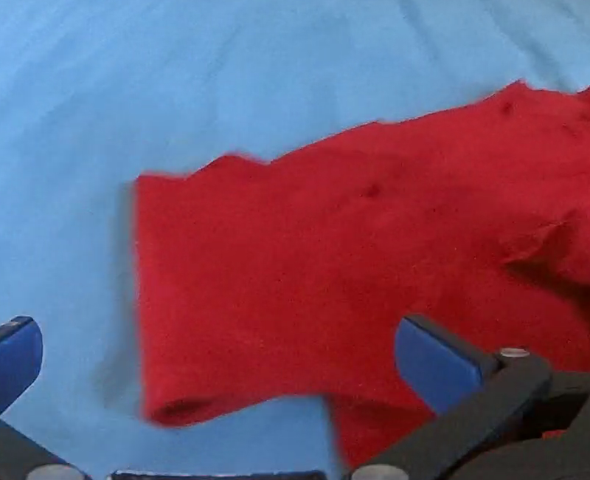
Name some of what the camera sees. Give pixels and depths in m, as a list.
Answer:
- blue bedspread [150, 1]: 0.484 m

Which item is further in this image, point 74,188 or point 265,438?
point 74,188

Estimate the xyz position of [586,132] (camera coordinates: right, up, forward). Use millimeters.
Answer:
(233, 79, 386)

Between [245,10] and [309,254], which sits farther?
[245,10]

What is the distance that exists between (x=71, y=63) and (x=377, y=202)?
0.259 m

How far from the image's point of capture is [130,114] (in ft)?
1.151

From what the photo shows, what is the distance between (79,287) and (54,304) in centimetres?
1.5

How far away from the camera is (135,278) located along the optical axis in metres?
0.258

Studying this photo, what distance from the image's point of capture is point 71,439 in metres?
0.199

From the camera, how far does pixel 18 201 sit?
283 mm

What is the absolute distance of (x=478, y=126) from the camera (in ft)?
1.228

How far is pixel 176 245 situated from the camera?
0.274 m

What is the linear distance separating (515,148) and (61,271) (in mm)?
300

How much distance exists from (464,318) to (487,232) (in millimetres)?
63

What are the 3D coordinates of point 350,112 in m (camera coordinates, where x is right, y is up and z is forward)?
(0.040, 0.088, 0.378)

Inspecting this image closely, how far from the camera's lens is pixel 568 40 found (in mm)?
519

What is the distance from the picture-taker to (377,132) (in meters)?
0.357
